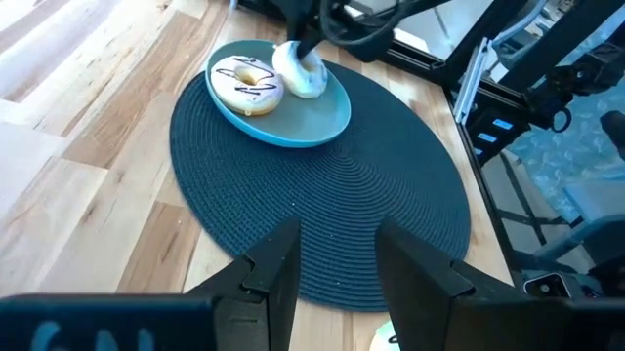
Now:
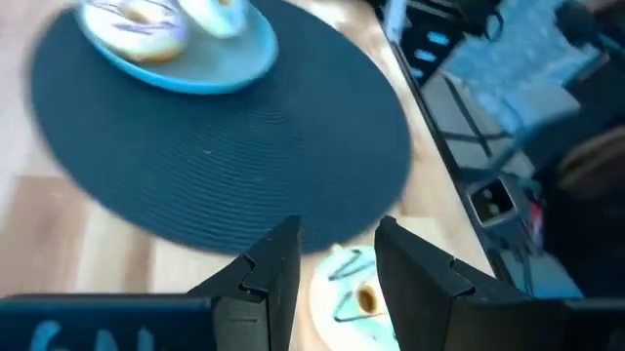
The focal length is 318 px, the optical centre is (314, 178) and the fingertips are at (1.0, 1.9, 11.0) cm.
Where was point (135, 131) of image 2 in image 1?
[237, 174]
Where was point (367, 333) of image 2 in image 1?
out of view
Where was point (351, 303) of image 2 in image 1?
out of view
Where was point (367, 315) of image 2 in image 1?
out of view
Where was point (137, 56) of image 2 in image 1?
[246, 111]
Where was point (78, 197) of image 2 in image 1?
[194, 226]
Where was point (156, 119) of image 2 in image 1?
[252, 165]
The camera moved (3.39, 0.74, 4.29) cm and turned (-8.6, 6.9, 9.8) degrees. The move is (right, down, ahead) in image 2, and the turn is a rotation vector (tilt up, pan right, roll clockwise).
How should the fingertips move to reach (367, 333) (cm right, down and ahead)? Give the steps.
Match in image 1: out of view, so can't triangulate
Depth ≈ 21.1 cm
Right of the camera = (x - centre x) * depth / focal length = (367 - 314) * 21.1 / 318 = 3.5 cm
Down from the camera = (y - centre y) * depth / focal length = (333 - 178) * 21.1 / 318 = 10.3 cm
Offset = (right, down, depth) - fingertips = (3.5, 10.3, 21.1) - (1.0, 1.9, 11.0) = (2.5, 8.4, 10.1) cm
Between the fingers? no
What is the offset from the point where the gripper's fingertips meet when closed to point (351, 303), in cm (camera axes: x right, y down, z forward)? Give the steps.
Match in image 1: out of view, so can't triangulate
Depth ≈ 21.9 cm
Right of the camera = (x - centre x) * depth / focal length = (351 - 314) * 21.9 / 318 = 2.5 cm
Down from the camera = (y - centre y) * depth / focal length = (303 - 178) * 21.9 / 318 = 8.6 cm
Offset = (right, down, depth) - fingertips = (2.5, 8.6, 21.9) - (1.0, 1.9, 11.0) = (1.5, 6.7, 10.9) cm
Between the fingers? no
